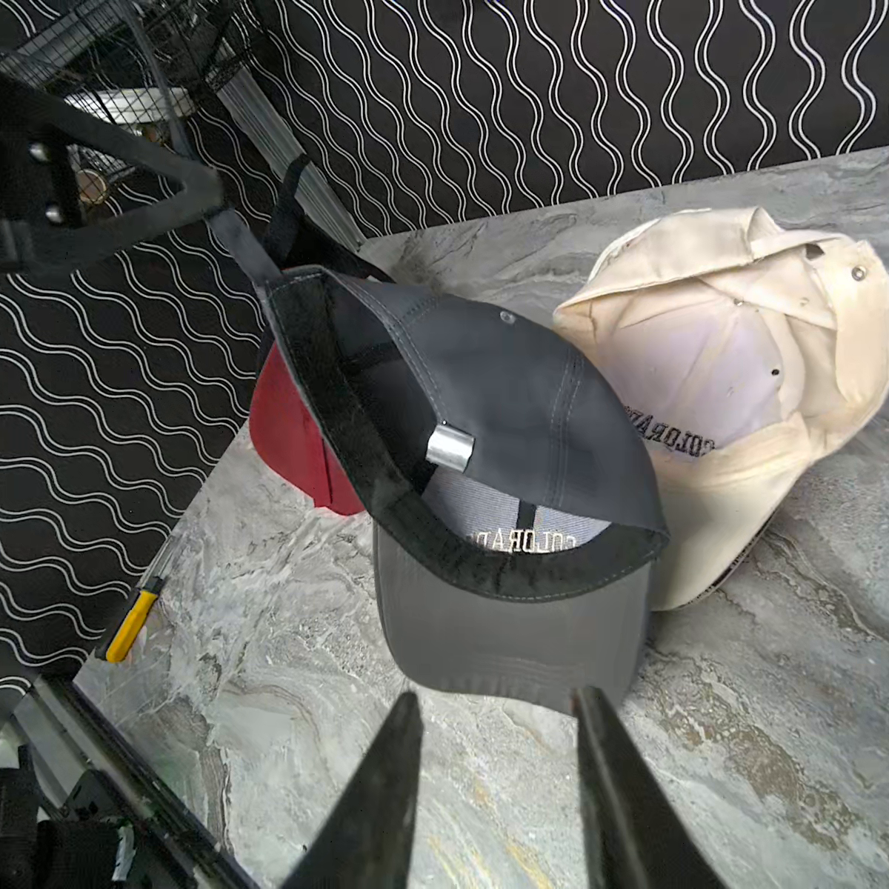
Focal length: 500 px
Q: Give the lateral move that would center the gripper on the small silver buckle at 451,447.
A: Left 2.5 centimeters
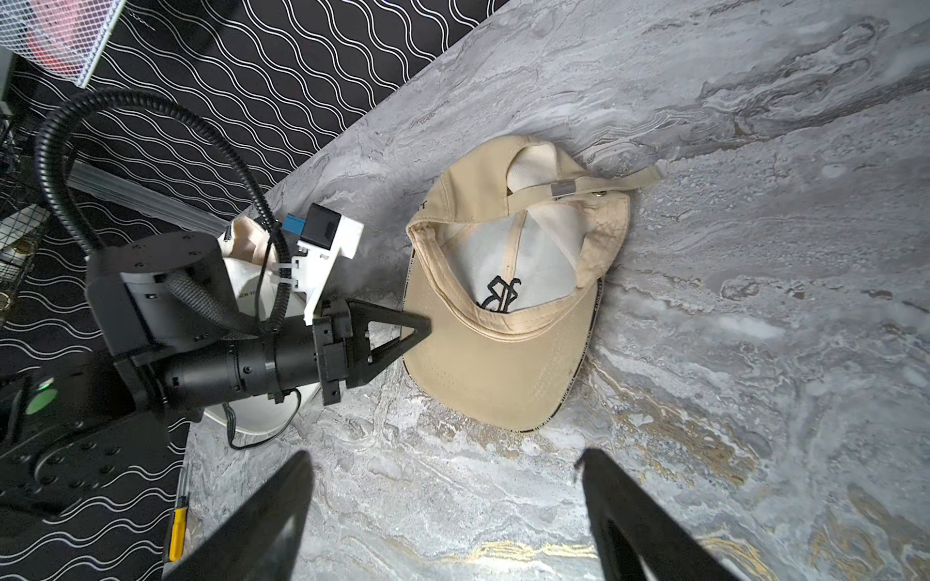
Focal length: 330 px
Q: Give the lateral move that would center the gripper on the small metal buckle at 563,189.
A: Right 9.9 centimeters
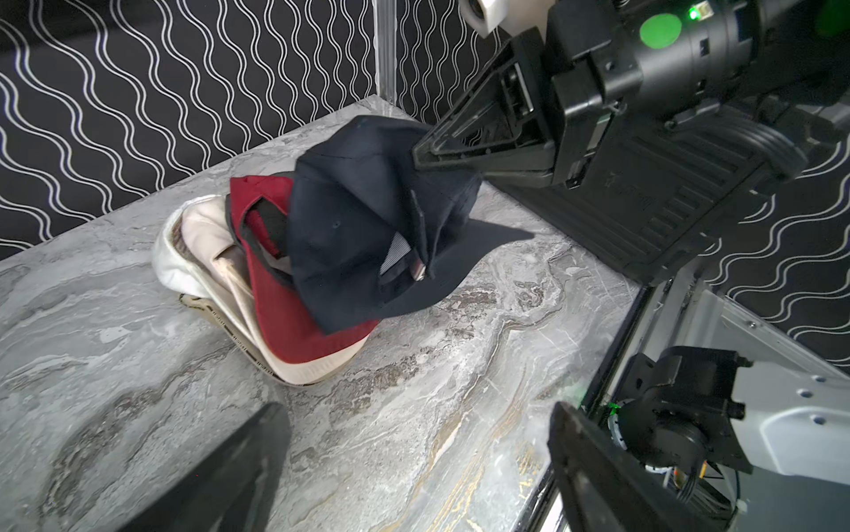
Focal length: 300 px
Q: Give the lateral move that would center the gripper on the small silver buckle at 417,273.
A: Left 0.1 centimeters
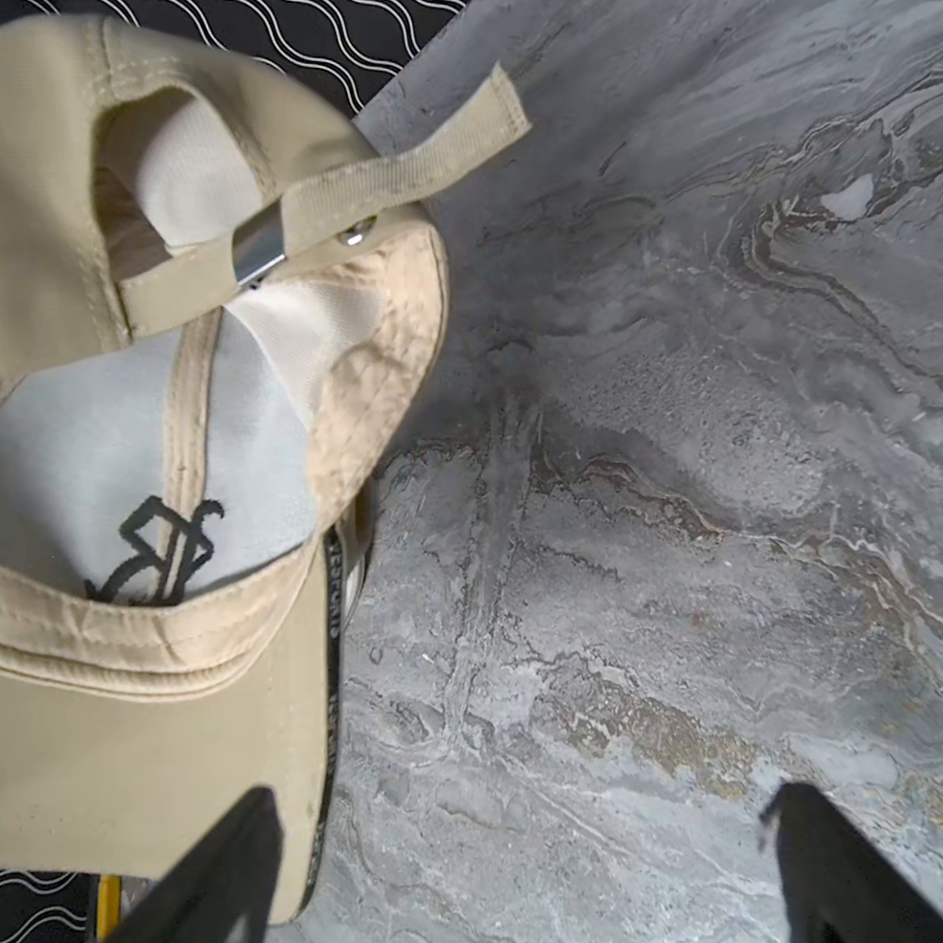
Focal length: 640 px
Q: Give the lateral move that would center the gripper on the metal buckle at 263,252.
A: Left 7.3 centimeters
